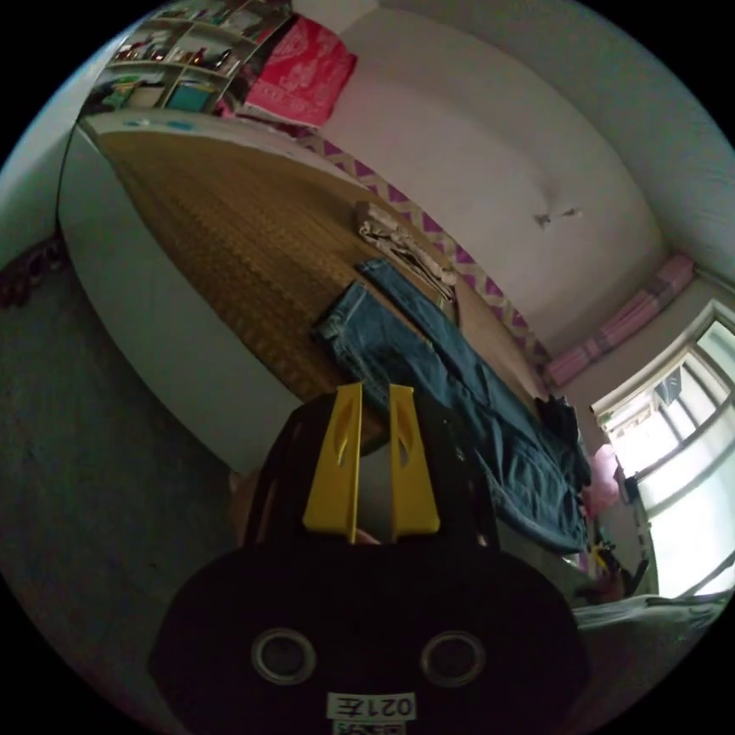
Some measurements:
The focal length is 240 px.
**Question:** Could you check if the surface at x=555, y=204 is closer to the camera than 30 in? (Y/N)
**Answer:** N

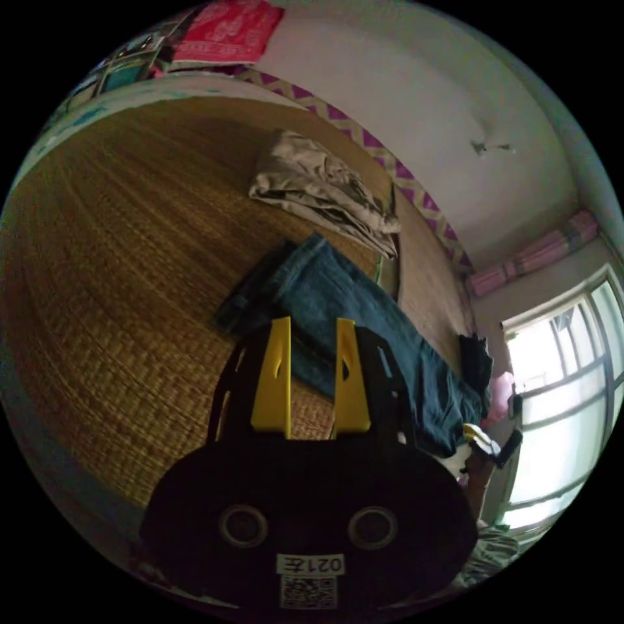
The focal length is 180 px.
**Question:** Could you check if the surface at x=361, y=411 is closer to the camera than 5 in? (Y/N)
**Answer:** Y

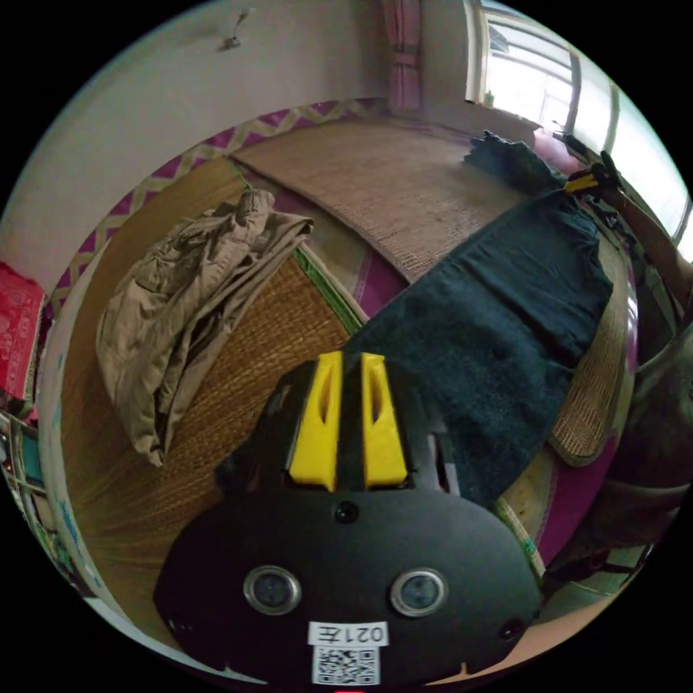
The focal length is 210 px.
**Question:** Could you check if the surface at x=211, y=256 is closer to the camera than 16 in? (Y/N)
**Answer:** Y

